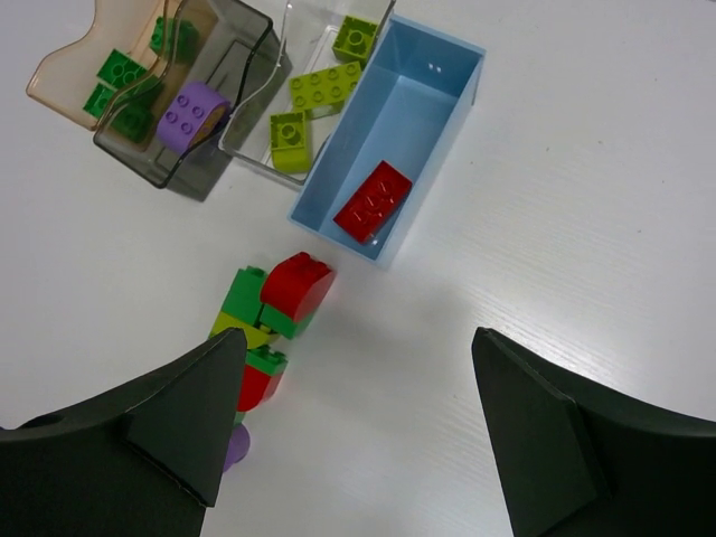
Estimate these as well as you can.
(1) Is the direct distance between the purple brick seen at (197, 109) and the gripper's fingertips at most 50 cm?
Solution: yes
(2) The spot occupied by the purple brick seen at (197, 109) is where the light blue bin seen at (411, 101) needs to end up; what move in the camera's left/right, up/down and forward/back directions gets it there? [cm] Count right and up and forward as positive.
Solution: -17.6, -1.5, -2.3
